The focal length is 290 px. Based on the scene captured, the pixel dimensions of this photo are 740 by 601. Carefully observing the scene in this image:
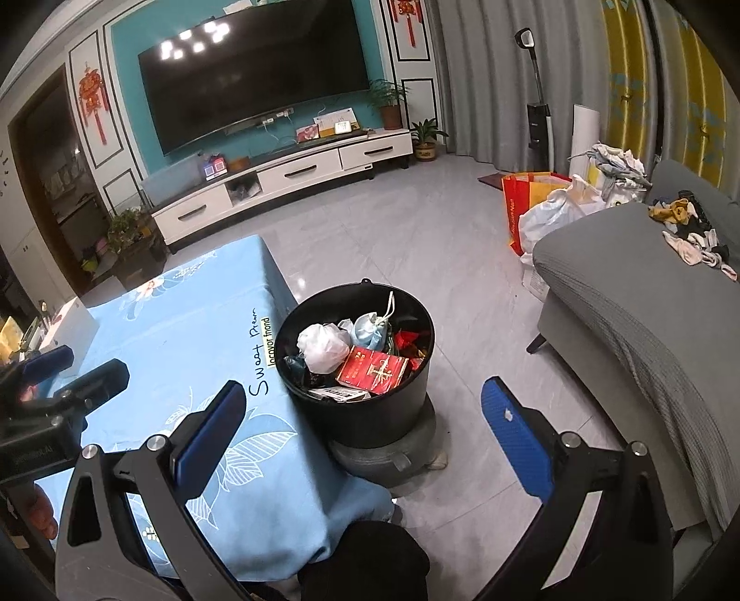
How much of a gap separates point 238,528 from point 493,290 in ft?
3.46

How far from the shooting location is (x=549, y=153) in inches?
50.87

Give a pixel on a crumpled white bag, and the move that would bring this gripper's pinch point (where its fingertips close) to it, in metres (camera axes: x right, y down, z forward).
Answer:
(324, 347), offset (-0.055, 0.023, 0.231)

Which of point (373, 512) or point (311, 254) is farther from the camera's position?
point (311, 254)

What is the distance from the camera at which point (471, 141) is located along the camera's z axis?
2.16 metres

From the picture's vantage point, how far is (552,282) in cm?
53.0

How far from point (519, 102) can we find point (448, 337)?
1.81 meters

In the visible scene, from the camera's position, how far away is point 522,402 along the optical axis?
0.67m

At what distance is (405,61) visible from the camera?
1.77 meters

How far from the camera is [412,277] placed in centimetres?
114.4

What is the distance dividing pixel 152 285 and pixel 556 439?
867 millimetres

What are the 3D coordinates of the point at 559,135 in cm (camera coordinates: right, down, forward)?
(121.6, -103.9, 126.0)

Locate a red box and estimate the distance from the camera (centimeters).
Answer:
(373, 368), 36.7 centimeters

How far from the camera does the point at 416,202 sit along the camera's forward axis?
5.484 ft

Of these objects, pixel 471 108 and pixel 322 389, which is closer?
pixel 322 389

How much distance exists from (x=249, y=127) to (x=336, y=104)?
0.71 metres

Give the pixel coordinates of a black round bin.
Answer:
(416, 407)

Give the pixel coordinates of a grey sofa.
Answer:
(648, 324)

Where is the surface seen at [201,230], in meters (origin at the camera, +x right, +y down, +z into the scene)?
(-1.226, -0.524, 1.830)

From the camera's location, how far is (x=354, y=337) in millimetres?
404

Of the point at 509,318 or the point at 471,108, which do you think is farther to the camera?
the point at 471,108
